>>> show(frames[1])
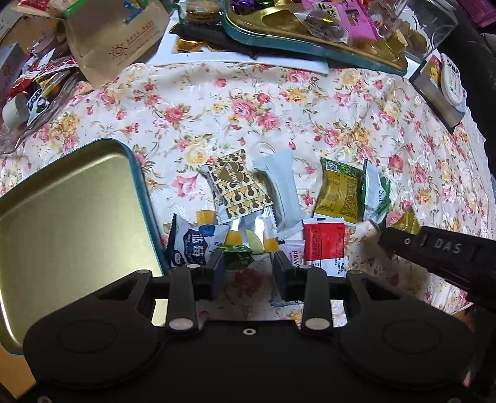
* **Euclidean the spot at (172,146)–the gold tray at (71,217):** 14.8 cm.
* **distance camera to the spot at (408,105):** 27.8 cm.
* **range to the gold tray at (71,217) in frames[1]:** 21.0 cm.
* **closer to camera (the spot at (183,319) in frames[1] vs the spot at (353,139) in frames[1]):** The spot at (183,319) in frames[1].
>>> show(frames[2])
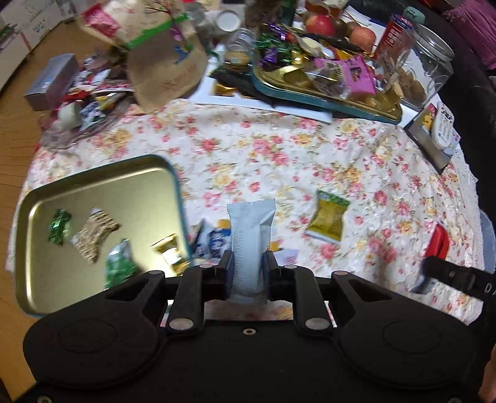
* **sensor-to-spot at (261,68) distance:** 31.8 cm.
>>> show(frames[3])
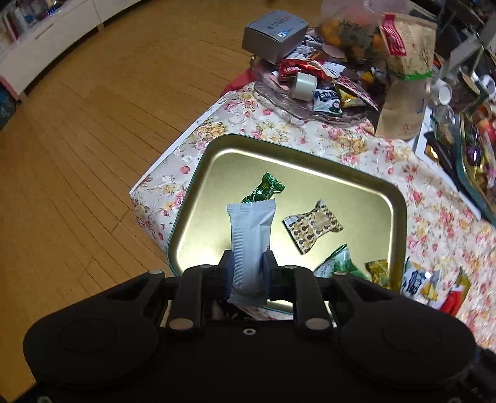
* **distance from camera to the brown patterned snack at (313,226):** 29.2 cm.
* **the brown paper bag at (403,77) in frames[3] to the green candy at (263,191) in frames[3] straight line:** 29.4 cm.
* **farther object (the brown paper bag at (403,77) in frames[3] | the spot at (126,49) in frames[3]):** The spot at (126,49) in frames[3].
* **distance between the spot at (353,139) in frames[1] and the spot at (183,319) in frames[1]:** 27.4 cm.
